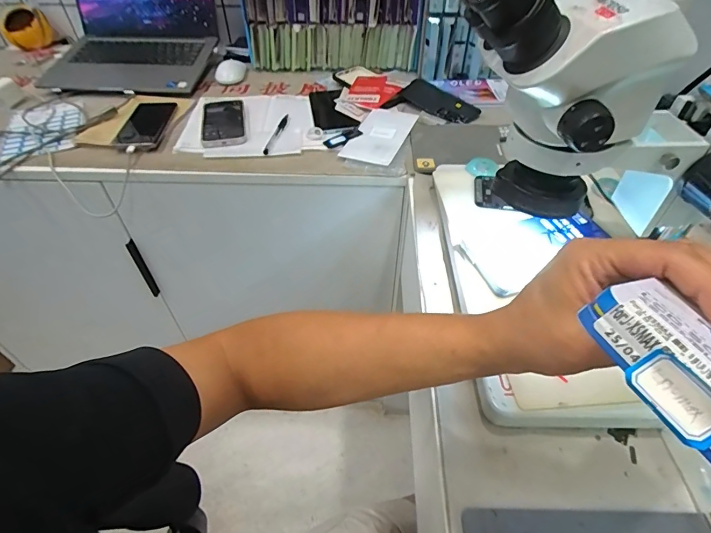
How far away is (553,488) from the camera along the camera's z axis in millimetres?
309

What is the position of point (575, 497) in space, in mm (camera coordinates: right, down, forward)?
(167, 175, 304)

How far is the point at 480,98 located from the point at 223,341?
2.284 ft

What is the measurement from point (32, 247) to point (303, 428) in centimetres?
80.1

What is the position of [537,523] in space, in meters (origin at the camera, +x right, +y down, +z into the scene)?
(0.131, 0.185, 0.288)

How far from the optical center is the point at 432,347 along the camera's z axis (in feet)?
0.850

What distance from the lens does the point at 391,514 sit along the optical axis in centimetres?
55.1

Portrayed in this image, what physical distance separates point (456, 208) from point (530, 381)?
0.239 m

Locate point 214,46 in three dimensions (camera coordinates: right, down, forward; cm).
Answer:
(-32.4, -50.7, 92.2)

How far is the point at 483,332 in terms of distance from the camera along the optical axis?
0.244 meters

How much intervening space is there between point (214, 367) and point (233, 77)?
0.765 m

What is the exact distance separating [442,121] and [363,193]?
0.205 metres

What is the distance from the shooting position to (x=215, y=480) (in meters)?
1.065

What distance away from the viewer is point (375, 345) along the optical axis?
277 millimetres

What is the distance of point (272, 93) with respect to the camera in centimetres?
81.7

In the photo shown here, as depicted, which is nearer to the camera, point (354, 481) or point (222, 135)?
point (222, 135)

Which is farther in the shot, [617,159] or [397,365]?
[617,159]

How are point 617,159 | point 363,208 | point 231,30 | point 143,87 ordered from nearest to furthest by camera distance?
1. point 617,159
2. point 363,208
3. point 143,87
4. point 231,30

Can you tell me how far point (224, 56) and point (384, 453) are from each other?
1.092 metres

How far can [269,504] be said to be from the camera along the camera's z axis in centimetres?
103.2

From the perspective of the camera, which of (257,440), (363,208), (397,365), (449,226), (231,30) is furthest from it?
(257,440)

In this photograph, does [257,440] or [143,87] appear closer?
[143,87]

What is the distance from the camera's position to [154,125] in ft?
2.703
